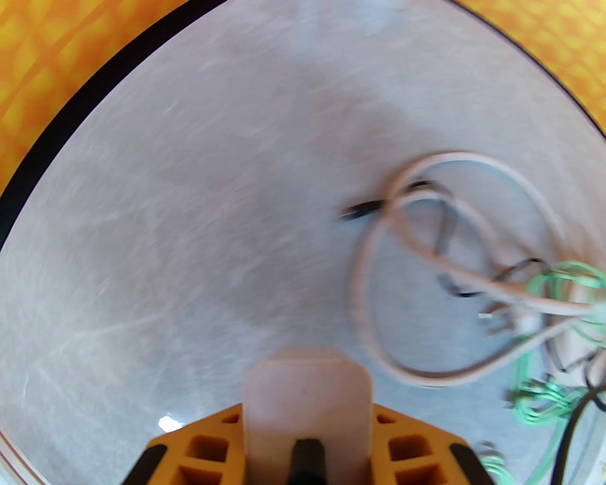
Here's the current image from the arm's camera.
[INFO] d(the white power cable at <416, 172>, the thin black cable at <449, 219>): 0.041 m
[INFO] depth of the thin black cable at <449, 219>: 0.207 m
